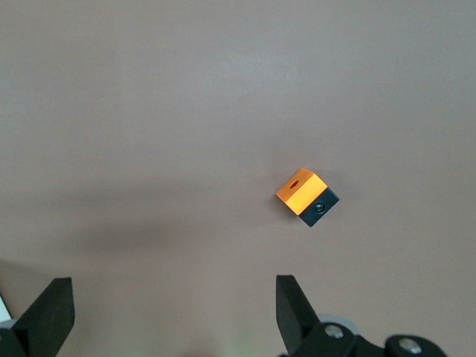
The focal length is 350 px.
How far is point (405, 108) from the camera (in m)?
0.643
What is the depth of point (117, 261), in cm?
67.8
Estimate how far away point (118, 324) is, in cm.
69.3
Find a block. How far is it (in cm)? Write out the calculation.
Pixel: (305, 195)
Edge pixels: (290, 179), (325, 214)
Apparent size = √((325 - 290)² + (214 - 179)²) = 49 px
Real size ≈ 8.6 cm
Distance = focal length × real size / apparent size = 350 × 8.6 / 49 = 61.4 cm
